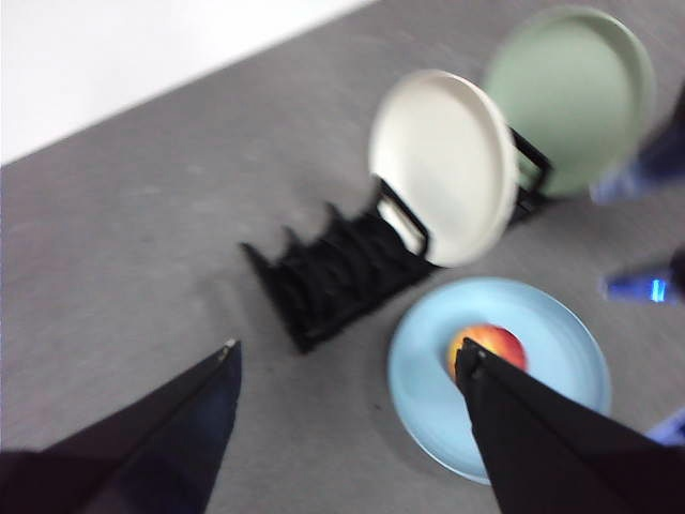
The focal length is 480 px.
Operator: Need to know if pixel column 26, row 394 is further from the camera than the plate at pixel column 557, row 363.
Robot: Yes
